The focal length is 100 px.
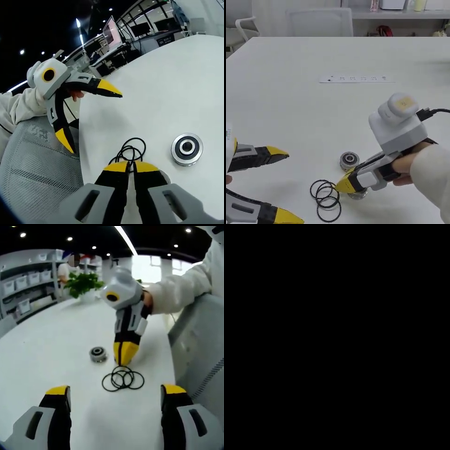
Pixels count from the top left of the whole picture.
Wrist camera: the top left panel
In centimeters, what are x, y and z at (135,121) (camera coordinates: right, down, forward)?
(4.6, 2.0, 19.2)

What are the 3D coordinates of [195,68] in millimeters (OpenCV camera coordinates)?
(230, -129, 187)

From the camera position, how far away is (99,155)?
0.18 metres

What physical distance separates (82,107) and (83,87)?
0.26m

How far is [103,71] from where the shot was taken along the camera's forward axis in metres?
3.47

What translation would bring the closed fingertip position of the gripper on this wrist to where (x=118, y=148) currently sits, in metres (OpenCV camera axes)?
(-0.013, 0.001, 0.049)

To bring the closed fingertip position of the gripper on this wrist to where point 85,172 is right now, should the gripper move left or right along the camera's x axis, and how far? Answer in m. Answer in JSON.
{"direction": "left", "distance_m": 0.083}

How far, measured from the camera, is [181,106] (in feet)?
0.48

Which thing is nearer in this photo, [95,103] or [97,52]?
[95,103]

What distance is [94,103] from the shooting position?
0.38 metres

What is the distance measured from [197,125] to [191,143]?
4.6cm

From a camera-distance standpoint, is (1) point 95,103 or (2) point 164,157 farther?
(1) point 95,103

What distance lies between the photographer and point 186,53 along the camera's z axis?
10.74 inches

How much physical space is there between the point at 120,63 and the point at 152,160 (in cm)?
338.7

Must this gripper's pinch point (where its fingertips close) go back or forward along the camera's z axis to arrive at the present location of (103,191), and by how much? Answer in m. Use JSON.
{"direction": "back", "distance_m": 0.072}

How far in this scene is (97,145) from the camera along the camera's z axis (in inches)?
8.20

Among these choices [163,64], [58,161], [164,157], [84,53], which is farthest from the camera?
[84,53]

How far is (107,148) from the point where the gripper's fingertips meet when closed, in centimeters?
7.4

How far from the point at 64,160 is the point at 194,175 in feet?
1.03

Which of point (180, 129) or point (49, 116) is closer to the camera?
point (180, 129)

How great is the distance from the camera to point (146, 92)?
238 millimetres

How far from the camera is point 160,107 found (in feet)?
0.58

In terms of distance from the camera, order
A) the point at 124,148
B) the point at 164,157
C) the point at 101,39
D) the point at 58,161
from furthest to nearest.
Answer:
the point at 101,39
the point at 58,161
the point at 124,148
the point at 164,157

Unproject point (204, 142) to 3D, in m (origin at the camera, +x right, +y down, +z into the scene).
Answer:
(0.121, 0.041, 0.085)

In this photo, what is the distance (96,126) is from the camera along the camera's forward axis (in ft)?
0.86

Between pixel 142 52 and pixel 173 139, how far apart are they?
2488 millimetres

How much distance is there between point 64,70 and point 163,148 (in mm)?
230
